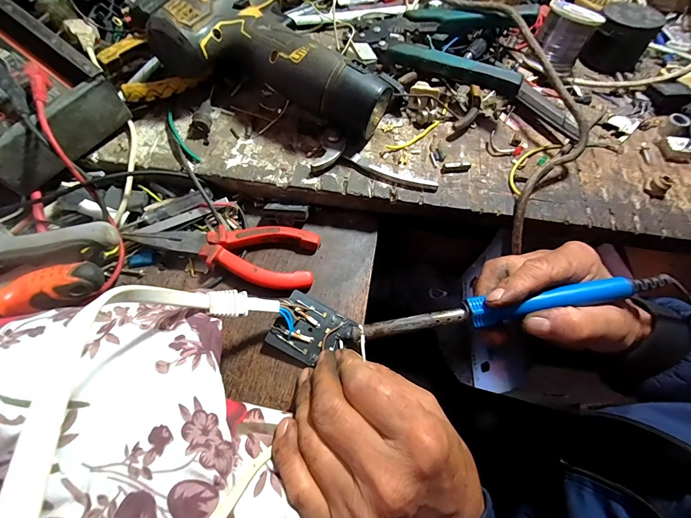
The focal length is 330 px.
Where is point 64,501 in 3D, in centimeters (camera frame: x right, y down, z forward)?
(-10.9, 9.4, 12.9)

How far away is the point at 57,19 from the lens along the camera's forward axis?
355 millimetres

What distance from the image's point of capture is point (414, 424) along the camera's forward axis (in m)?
0.17

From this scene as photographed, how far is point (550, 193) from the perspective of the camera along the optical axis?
28.2 cm

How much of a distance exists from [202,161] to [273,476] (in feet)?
0.78

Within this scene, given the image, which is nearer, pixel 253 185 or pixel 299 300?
pixel 299 300

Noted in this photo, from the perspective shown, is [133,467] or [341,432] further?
[341,432]

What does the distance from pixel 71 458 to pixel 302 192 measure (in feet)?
0.69

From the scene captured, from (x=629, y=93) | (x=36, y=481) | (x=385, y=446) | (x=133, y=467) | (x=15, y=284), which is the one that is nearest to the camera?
(x=36, y=481)

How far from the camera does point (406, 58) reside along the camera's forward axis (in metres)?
0.32

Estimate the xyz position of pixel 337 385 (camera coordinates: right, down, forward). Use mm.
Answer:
(-5, 76, 198)

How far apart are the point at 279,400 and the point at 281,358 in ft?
0.09

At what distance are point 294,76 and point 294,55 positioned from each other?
0.047 ft

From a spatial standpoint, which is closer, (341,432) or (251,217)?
(341,432)

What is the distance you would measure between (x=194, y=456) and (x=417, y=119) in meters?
0.30

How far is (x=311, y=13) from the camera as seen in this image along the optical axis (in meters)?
0.36

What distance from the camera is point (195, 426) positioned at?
158 millimetres

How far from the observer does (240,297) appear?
0.697ft

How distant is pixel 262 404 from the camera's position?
228mm

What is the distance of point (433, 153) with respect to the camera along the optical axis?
291 millimetres

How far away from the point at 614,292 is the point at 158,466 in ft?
0.95

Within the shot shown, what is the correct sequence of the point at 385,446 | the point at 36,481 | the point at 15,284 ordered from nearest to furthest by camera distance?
1. the point at 36,481
2. the point at 385,446
3. the point at 15,284

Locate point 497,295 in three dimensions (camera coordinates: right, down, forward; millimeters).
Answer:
(102, 24, 223)
